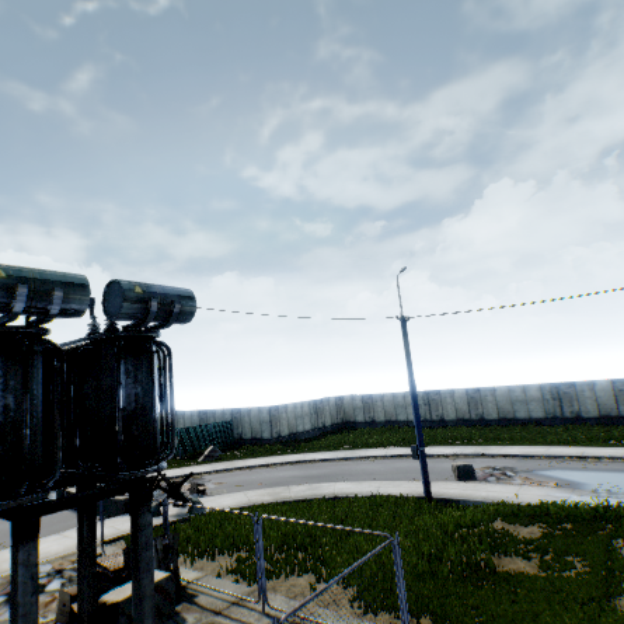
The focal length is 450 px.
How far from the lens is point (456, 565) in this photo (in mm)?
11963

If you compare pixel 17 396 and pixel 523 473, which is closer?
pixel 17 396

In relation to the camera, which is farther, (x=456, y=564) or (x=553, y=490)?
(x=553, y=490)

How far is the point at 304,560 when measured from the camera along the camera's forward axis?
45.0 ft

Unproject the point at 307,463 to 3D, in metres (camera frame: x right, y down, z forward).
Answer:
(-0.47, 10.49, 31.18)

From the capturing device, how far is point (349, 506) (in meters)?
18.4

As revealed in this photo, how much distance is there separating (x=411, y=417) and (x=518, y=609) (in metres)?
36.7

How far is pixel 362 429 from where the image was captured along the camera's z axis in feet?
150

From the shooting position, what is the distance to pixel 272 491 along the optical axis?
2287 centimetres

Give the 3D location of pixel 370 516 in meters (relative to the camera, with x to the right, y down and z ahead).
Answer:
(2.01, 7.36, 16.46)

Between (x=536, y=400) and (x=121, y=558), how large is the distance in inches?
1439

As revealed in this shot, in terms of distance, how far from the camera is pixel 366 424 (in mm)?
48783

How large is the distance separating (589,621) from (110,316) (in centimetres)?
1091

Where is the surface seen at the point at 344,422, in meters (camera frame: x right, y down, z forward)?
(3.27, 12.36, 50.38)

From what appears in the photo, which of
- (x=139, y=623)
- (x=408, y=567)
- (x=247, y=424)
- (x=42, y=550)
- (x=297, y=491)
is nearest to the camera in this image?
(x=139, y=623)

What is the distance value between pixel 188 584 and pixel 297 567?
3.16m

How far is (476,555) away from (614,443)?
72.4 ft

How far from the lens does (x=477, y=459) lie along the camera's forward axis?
28.3 m

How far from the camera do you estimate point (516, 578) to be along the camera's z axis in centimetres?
1138

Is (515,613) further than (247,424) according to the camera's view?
No

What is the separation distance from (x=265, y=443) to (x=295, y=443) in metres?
3.52

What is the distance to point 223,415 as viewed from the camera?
4402 centimetres

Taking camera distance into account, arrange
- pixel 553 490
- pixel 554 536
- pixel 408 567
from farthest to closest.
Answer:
pixel 553 490 > pixel 554 536 > pixel 408 567
